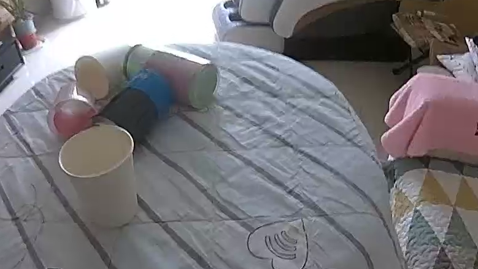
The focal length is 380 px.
> Looking at the picture, what's the actual width of the white paper cup @ (96, 158)?
a: 0.088 m
b: 0.060 m
b
> Along the viewing direction, how far away is the pink blanket?
a: 0.781 m
b: 1.497 m
a
> How long does the white paper cup @ (96, 158) measure from end to end?
a: 0.312 m
b: 0.100 m
c: 0.177 m
b
